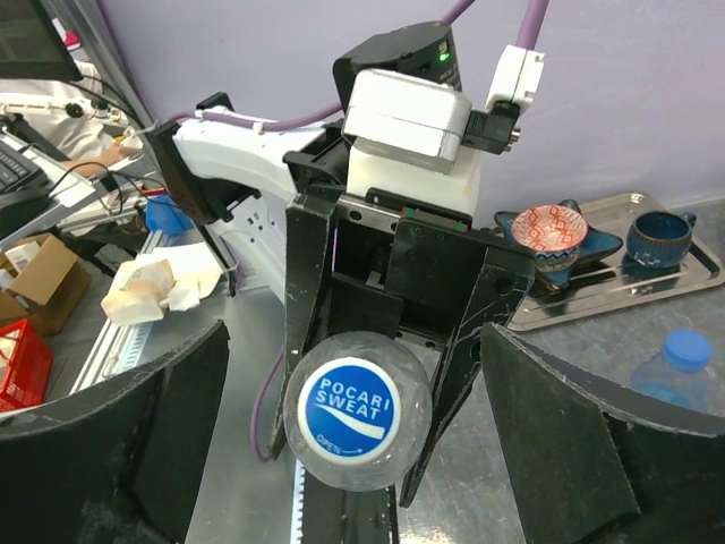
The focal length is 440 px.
Of the bottle cap at pixel <348, 405> and the blue bottle at pixel <673, 379>, the one in front from the camera's view is the bottle cap.
The breadth of the bottle cap at pixel <348, 405> is about 0.029 m.
